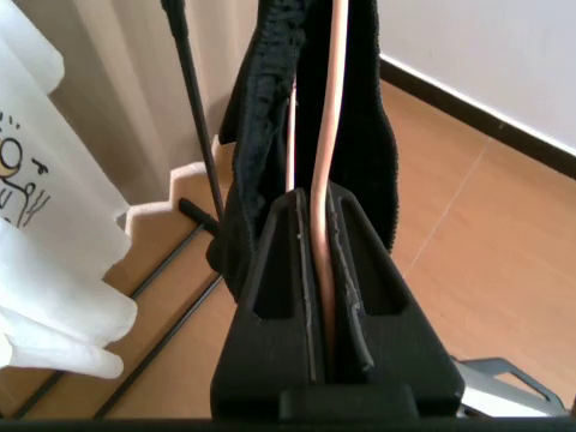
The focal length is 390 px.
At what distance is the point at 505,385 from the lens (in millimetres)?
794

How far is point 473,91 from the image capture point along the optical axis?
1455mm

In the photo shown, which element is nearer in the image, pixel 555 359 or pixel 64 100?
pixel 64 100

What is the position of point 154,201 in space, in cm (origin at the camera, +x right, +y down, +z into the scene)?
(-43.8, -5.0, 127.9)

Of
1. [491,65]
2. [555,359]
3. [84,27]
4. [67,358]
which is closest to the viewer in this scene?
[67,358]

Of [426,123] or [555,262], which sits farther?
[426,123]

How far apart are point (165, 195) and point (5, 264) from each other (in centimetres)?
84.1

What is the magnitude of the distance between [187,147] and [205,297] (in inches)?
19.61

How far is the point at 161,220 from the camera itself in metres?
1.283

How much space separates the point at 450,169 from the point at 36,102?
1.266 metres

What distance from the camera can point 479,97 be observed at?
1.459 m

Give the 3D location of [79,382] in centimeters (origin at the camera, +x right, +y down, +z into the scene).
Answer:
(-54.7, 43.6, 101.8)

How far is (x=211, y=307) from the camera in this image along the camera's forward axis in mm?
1131

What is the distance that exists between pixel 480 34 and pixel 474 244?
690mm

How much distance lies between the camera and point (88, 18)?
0.721 m

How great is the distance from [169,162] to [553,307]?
49.52 inches

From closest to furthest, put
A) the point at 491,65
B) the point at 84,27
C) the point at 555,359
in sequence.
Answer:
the point at 84,27 → the point at 555,359 → the point at 491,65

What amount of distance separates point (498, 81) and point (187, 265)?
121.4cm

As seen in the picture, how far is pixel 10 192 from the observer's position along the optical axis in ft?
1.754

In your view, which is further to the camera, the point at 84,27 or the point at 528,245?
the point at 528,245

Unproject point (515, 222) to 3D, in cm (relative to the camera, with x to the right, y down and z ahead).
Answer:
(74.2, 2.1, 129.4)

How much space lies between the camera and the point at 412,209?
1.323 metres

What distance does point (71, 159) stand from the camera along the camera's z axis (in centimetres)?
67.3
